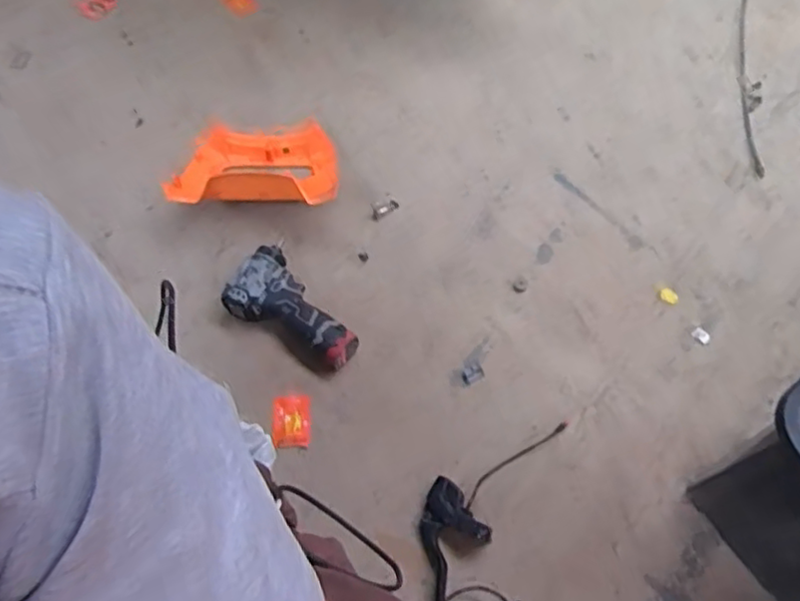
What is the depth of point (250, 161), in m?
0.94
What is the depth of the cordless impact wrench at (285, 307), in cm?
88.4
